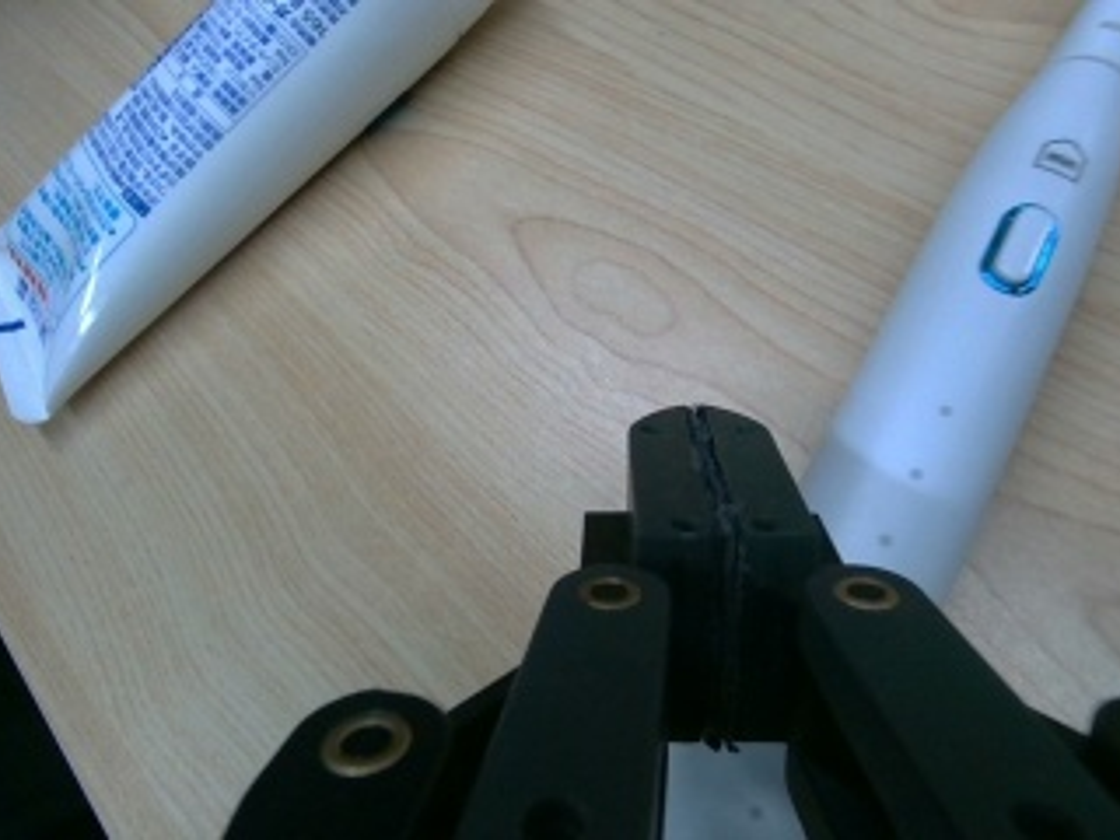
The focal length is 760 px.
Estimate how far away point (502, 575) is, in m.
0.133
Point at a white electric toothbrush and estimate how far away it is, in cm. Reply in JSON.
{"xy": [925, 428], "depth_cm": 11.5}
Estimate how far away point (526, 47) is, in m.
0.187
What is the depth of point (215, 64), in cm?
16.0
